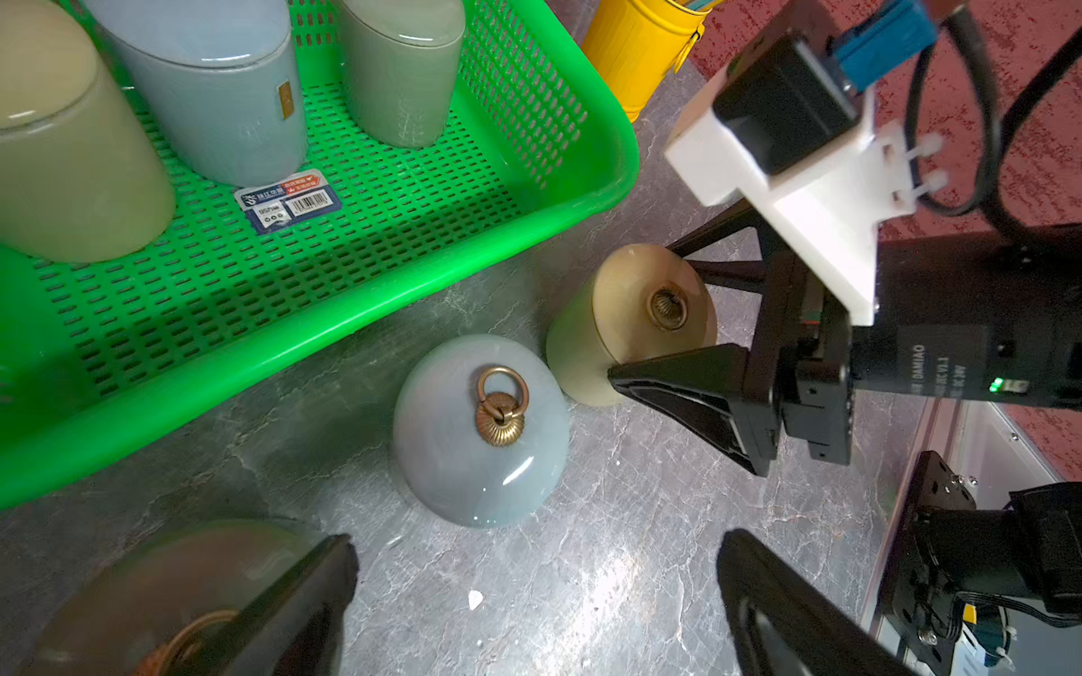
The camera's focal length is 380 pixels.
Which of the blue-grey tea canister at (482, 423) or the green canister at (403, 36) leaves more empty space between itself and the top of the image?
A: the blue-grey tea canister
B: the green canister
Answer:
A
If this photo were converted to a disparity image with closer points shown lighter, which would be lighter, the blue-grey tea canister at (482, 423) or the green canister at (403, 36)?
A: the blue-grey tea canister
B: the green canister
Answer:
A
